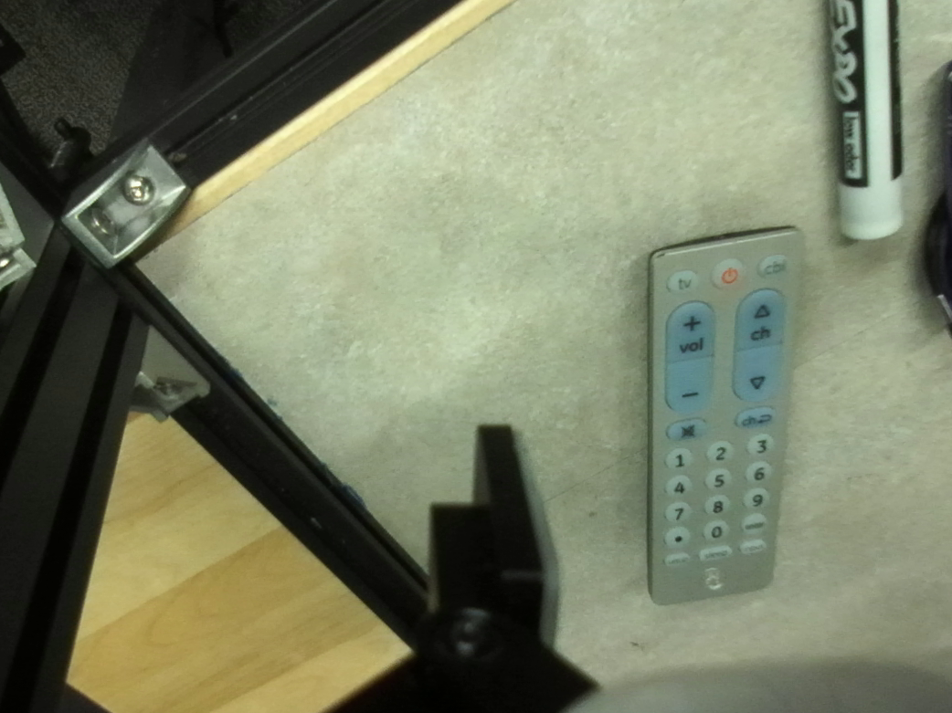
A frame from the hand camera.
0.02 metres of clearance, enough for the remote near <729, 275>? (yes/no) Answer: No
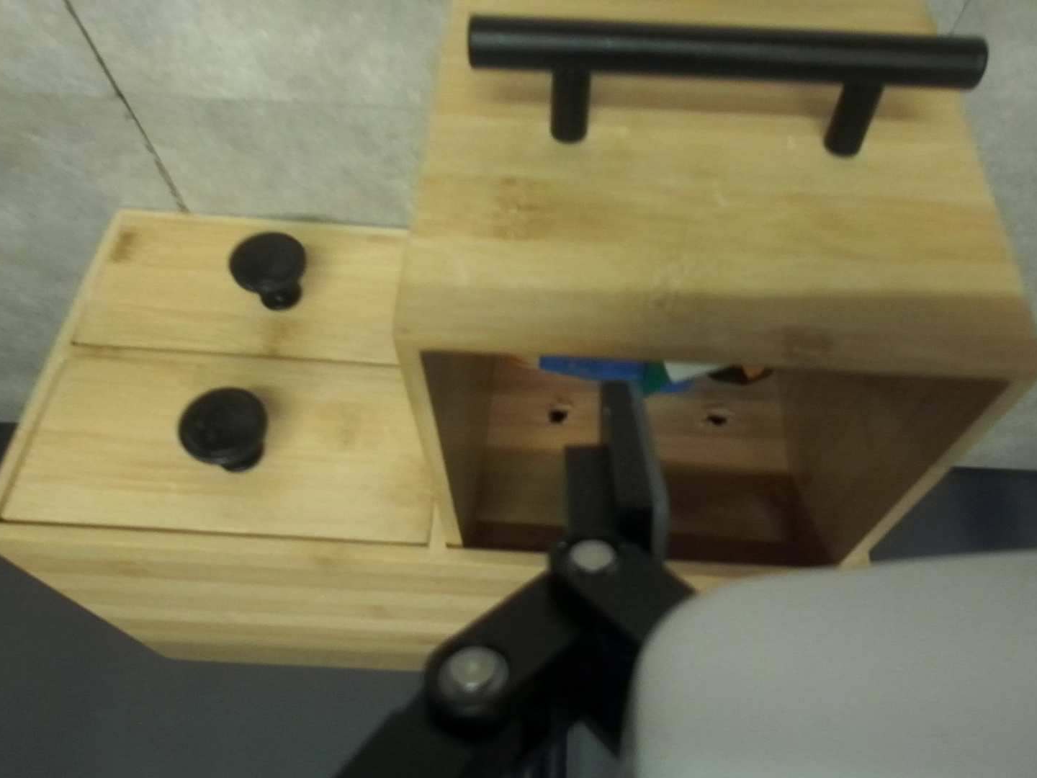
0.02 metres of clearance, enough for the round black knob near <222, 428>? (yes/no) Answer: No
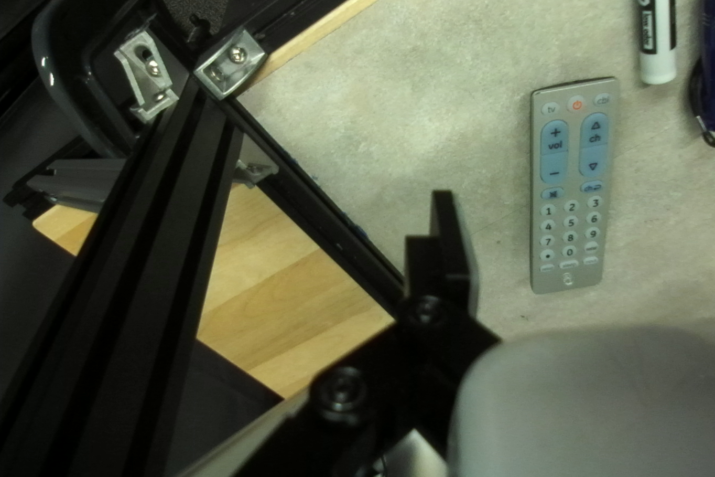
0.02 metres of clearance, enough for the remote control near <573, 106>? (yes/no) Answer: No
